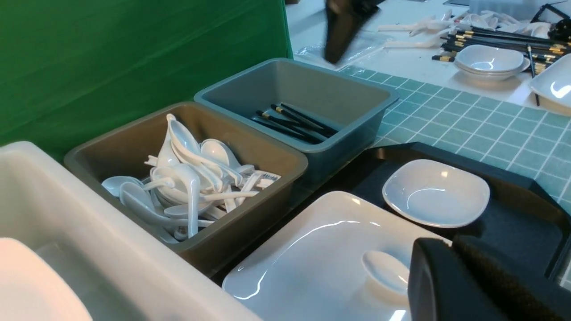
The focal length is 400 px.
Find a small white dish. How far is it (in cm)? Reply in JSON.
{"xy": [437, 194], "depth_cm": 57.3}
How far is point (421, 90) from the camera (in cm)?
86.3
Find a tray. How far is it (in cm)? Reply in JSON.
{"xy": [522, 225], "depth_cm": 52.3}
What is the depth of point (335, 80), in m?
0.75
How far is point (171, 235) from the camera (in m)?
0.51
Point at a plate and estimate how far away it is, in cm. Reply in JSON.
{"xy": [300, 281], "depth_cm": 47.4}
